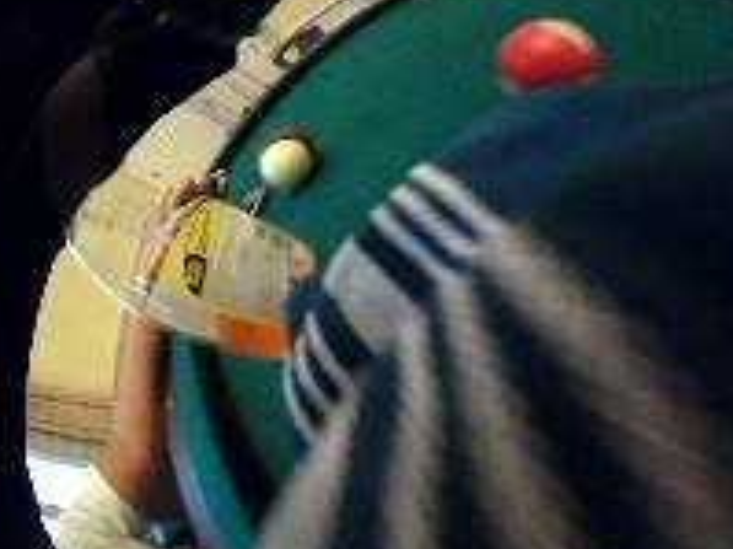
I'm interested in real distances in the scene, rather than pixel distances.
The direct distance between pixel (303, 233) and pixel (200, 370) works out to 6 inches.
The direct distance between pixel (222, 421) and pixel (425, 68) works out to 14 inches.
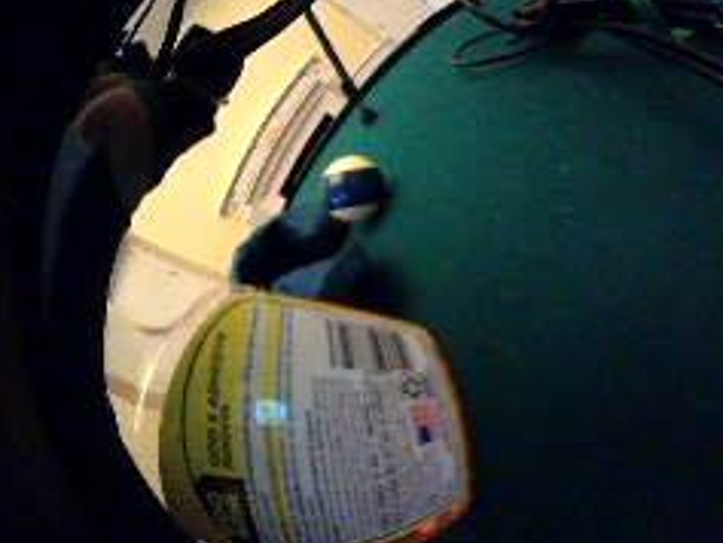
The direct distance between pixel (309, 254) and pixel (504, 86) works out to 10 inches.
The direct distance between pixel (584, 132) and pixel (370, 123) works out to 18 inches.
